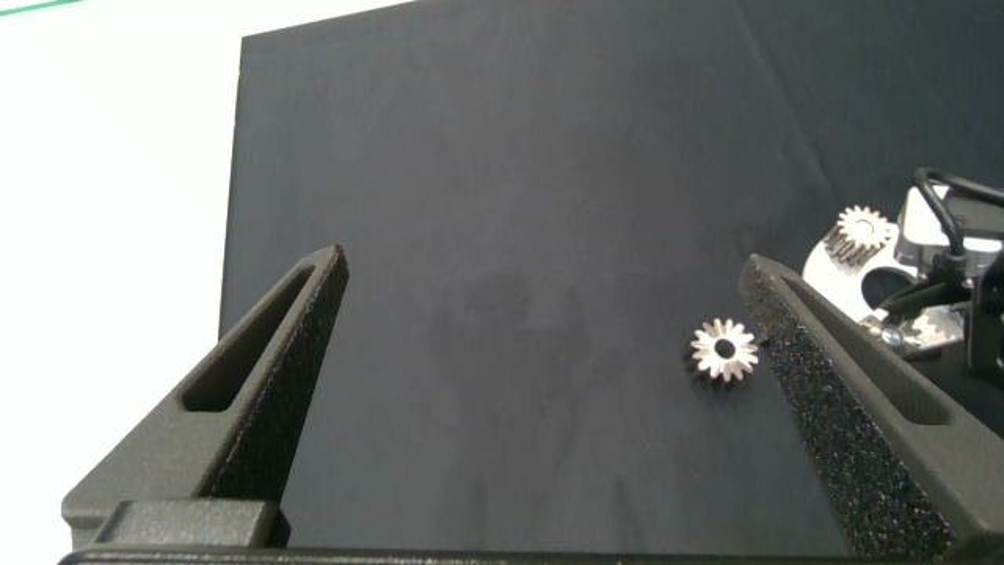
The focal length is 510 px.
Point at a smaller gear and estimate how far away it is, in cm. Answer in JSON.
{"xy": [723, 346], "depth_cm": 40.7}
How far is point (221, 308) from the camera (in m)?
0.47
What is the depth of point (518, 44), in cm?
59.9
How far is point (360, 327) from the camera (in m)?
0.46
